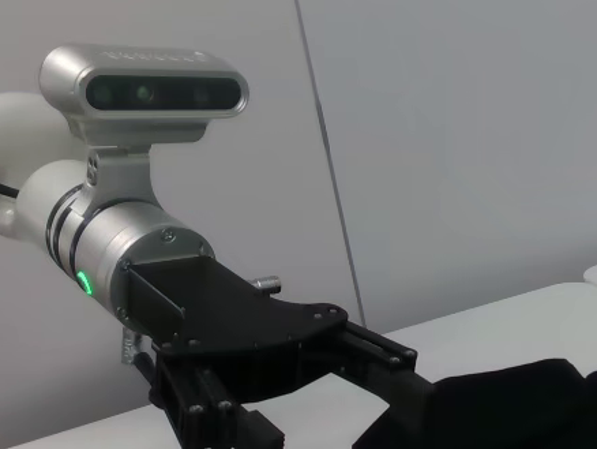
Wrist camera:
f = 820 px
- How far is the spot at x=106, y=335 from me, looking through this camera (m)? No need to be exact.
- roughly 0.82 metres
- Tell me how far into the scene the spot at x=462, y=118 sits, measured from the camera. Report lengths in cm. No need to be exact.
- roughly 83 centimetres
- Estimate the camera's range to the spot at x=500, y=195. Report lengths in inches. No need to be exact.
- roughly 34 inches
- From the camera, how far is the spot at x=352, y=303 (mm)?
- roughly 855 millimetres
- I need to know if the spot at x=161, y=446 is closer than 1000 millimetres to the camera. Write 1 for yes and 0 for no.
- 1
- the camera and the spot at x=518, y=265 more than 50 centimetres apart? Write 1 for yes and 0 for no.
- 1
